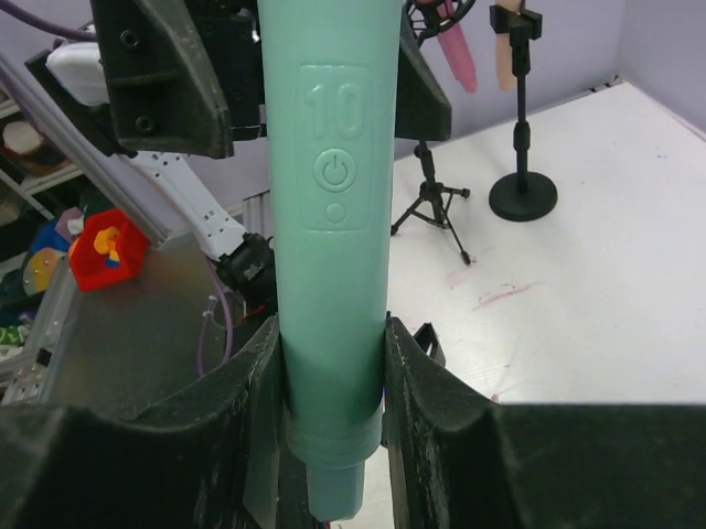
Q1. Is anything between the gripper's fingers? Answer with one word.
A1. Yes

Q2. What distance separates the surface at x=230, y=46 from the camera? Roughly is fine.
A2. 0.19 m

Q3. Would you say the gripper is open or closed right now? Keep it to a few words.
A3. Closed on an object

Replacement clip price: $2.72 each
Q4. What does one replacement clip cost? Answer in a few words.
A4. $2.72 each

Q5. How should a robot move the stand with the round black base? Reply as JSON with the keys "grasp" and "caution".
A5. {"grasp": "hold the pole firmly and keep it upright", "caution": "move slowly so it does not tip or drop what it holds"}

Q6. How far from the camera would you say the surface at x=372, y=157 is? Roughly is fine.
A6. 0.10 m

